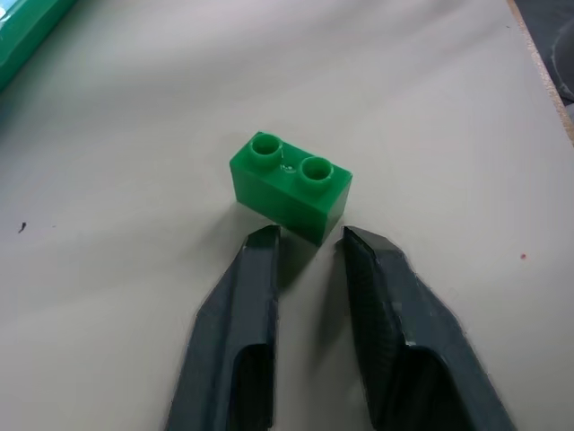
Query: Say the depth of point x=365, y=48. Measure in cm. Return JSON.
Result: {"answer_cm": 16.1}
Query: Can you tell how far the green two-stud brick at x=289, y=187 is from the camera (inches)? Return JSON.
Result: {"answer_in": 3.7}
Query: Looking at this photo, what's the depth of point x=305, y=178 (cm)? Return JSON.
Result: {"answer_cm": 8.9}
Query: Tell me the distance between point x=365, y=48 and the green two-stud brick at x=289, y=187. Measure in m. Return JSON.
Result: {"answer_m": 0.103}
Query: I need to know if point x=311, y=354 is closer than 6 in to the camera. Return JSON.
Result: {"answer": true}
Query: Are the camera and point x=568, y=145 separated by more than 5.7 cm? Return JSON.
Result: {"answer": true}
